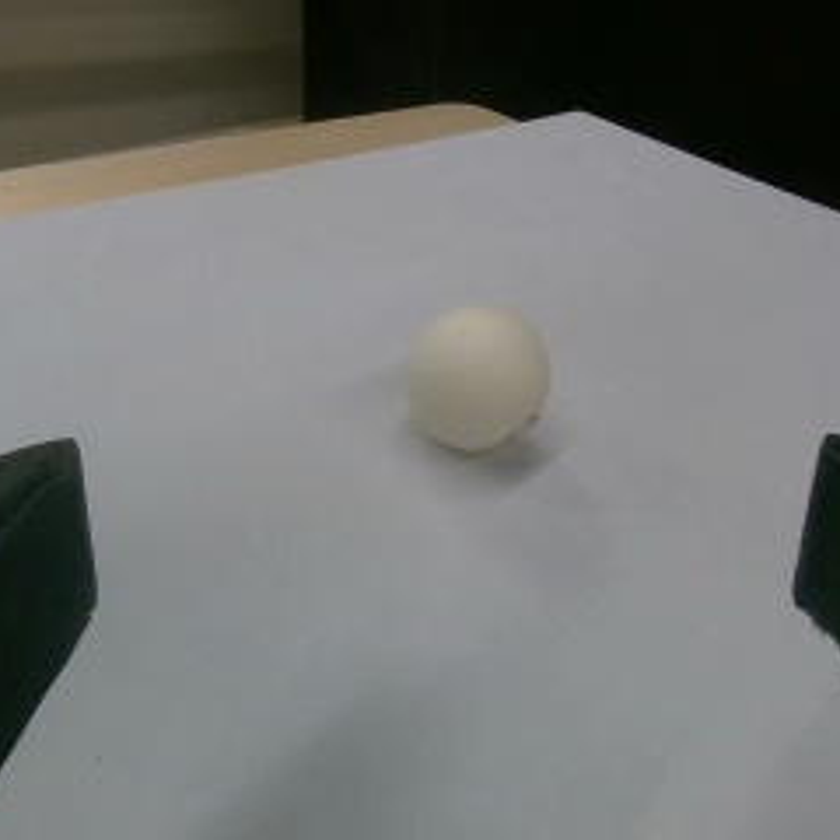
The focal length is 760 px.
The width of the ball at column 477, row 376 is 4 centimetres.
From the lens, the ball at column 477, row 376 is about 19 centimetres away.
